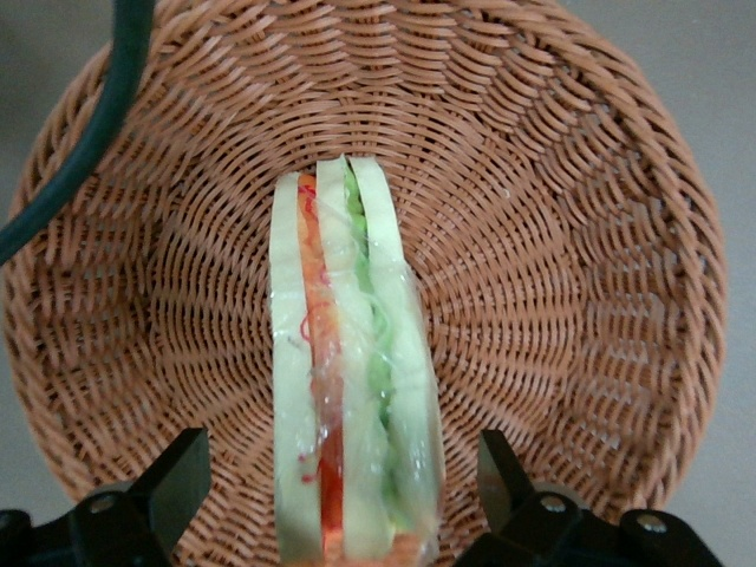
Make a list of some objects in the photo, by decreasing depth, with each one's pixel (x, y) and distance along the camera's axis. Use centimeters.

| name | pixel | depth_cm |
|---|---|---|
| brown wicker basket | [561, 234] | 21.5 |
| wrapped sandwich | [359, 467] | 13.1 |

